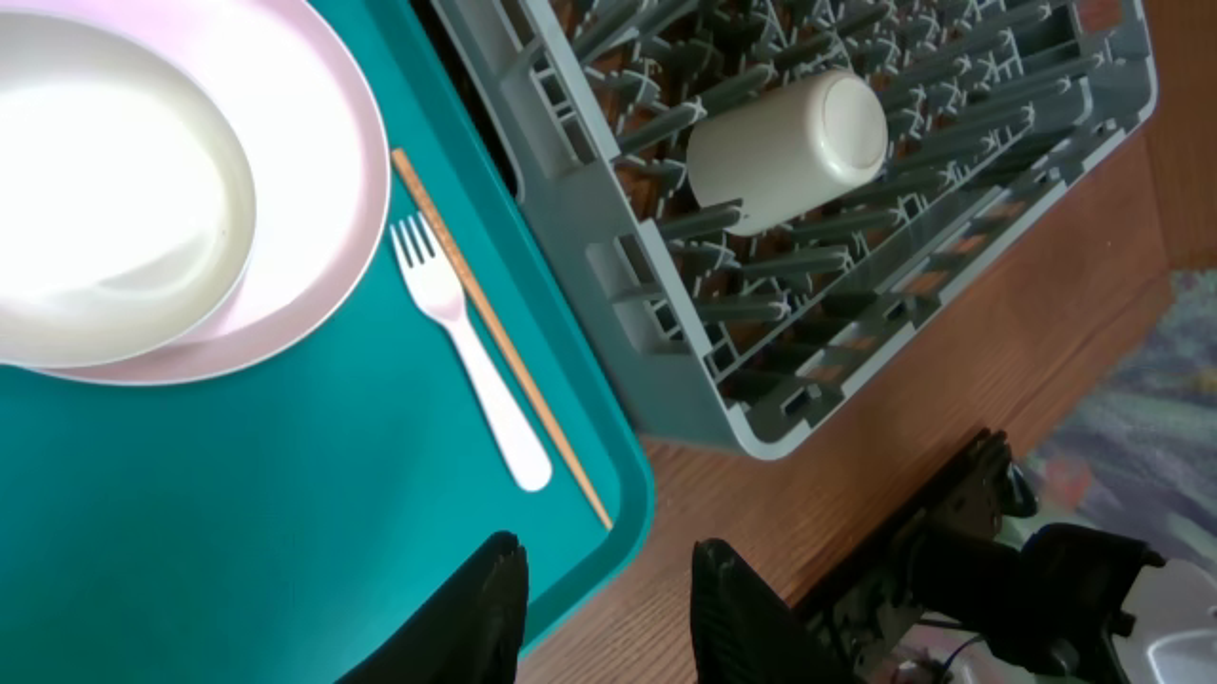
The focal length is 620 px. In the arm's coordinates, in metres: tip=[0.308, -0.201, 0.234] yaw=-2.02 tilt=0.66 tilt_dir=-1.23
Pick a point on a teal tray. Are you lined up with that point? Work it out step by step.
Teal tray: at (242, 512)
Where the gripper would land if lowered vertically: (375, 405)
Offset right in the picture ~ -0.057 m
Offset up in the picture ~ -0.047 m
Picture right, in the arm's axes = (cos(yaw), sin(yaw)) = (cos(-2.02), sin(-2.02)) = (-0.434, -0.901)
Picture up, in the arm's axes = (-sin(yaw), cos(yaw)) = (0.901, -0.434)
Move = offset right * picture right + offset up * picture up = -0.057 * (-0.434, -0.901) + (-0.047) * (0.901, -0.434) = (-0.018, 0.072) m
Goal = tip + move = (0.308, -0.201) + (-0.018, 0.072) = (0.290, -0.129) m
Length of the move = sqrt((-0.018)**2 + 0.072**2) = 0.074 m
Lined up (within 0.02 m)? 0.074 >= 0.02, so no
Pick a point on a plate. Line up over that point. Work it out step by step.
Plate: at (259, 50)
Where the gripper would land if lowered vertically: (375, 405)
Offset right in the picture ~ -0.051 m
Offset up in the picture ~ 0.162 m
Picture right, in the arm's axes = (cos(yaw), sin(yaw)) = (cos(-2.02), sin(-2.02)) = (-0.434, -0.901)
Picture up, in the arm's axes = (-sin(yaw), cos(yaw)) = (0.901, -0.434)
Move = offset right * picture right + offset up * picture up = -0.051 * (-0.434, -0.901) + 0.162 * (0.901, -0.434) = (0.168, -0.024) m
Goal = tip + move = (0.308, -0.201) + (0.168, -0.024) = (0.476, -0.225) m
Length of the move = sqrt(0.168**2 + (-0.024)**2) = 0.170 m
Lined up already (within 0.02 m)? 0.170 >= 0.02, so no
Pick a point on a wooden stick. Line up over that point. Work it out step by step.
Wooden stick: at (404, 164)
Where the gripper would land if lowered vertically: (375, 405)
Offset right in the picture ~ 0.012 m
Offset up in the picture ~ 0.120 m
Picture right, in the arm's axes = (cos(yaw), sin(yaw)) = (cos(-2.02), sin(-2.02)) = (-0.434, -0.901)
Picture up, in the arm's axes = (-sin(yaw), cos(yaw)) = (0.901, -0.434)
Move = offset right * picture right + offset up * picture up = 0.012 * (-0.434, -0.901) + 0.120 * (0.901, -0.434) = (0.103, -0.063) m
Goal = tip + move = (0.308, -0.201) + (0.103, -0.063) = (0.411, -0.264) m
Length of the move = sqrt(0.103**2 + (-0.063)**2) = 0.121 m
Lined up already (within 0.02 m)? 0.121 >= 0.02, so no
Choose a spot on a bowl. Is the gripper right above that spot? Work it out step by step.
Bowl: at (124, 164)
Where the gripper would land if lowered vertically: (375, 405)
Offset right in the picture ~ -0.100 m
Offset up in the picture ~ 0.105 m
Picture right, in the arm's axes = (cos(yaw), sin(yaw)) = (cos(-2.02), sin(-2.02)) = (-0.434, -0.901)
Picture up, in the arm's axes = (-sin(yaw), cos(yaw)) = (0.901, -0.434)
Move = offset right * picture right + offset up * picture up = -0.100 * (-0.434, -0.901) + 0.105 * (0.901, -0.434) = (0.138, 0.045) m
Goal = tip + move = (0.308, -0.201) + (0.138, 0.045) = (0.446, -0.156) m
Length of the move = sqrt(0.138**2 + 0.045**2) = 0.145 m
Lined up (within 0.02 m)? 0.145 >= 0.02, so no
